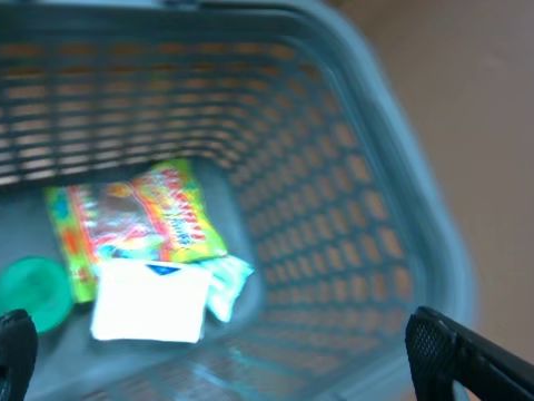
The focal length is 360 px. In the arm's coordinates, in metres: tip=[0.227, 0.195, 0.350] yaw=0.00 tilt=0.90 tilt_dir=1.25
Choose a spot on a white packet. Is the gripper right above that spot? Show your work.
White packet: at (150, 303)
Spot straight below the gripper: (108, 339)
Gap right in the picture ≈ 0.038 m
Gap up in the picture ≈ 0.036 m
Picture right, in the arm's axes = (cos(yaw), sin(yaw)) = (cos(0.00), sin(0.00)) = (1.000, 0.000)
Picture up, in the arm's axes = (-sin(yaw), cos(yaw)) = (0.000, 1.000)
Move = gap right × picture right + gap up × picture up = 0.038 × (1.000, 0.000) + 0.036 × (0.000, 1.000) = (0.038, 0.036) m
Goal = tip + move = (0.227, 0.195) + (0.038, 0.036) = (0.265, 0.231) m
Length of the move = √(0.038² + 0.036²) = 0.052 m
Lined up (within 0.02 m)? 0.052 ≥ 0.02, so no
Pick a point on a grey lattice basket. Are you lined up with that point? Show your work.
Grey lattice basket: at (334, 224)
Spot straight below the gripper: (108, 339)
Gap right in the picture ≈ 0.193 m
Gap up in the picture ≈ 0.110 m
Picture right, in the arm's axes = (cos(yaw), sin(yaw)) = (cos(0.00), sin(0.00)) = (1.000, 0.000)
Picture up, in the arm's axes = (-sin(yaw), cos(yaw)) = (0.000, 1.000)
Move = gap right × picture right + gap up × picture up = 0.193 × (1.000, 0.000) + 0.110 × (0.000, 1.000) = (0.193, 0.110) m
Goal = tip + move = (0.227, 0.195) + (0.193, 0.110) = (0.420, 0.305) m
Length of the move = √(0.193² + 0.110²) = 0.222 m
Lined up (within 0.02 m)? 0.222 ≥ 0.02, so no
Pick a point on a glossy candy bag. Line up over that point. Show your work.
Glossy candy bag: at (135, 224)
Spot straight below the gripper: (108, 339)
Gap right in the picture ≈ 0.015 m
Gap up in the picture ≈ 0.125 m
Picture right, in the arm's axes = (cos(yaw), sin(yaw)) = (cos(0.00), sin(0.00)) = (1.000, 0.000)
Picture up, in the arm's axes = (-sin(yaw), cos(yaw)) = (0.000, 1.000)
Move = gap right × picture right + gap up × picture up = 0.015 × (1.000, 0.000) + 0.125 × (0.000, 1.000) = (0.015, 0.125) m
Goal = tip + move = (0.227, 0.195) + (0.015, 0.125) = (0.242, 0.320) m
Length of the move = √(0.015² + 0.125²) = 0.126 m
Already lined up (within 0.02 m)? 0.126 ≥ 0.02, so no
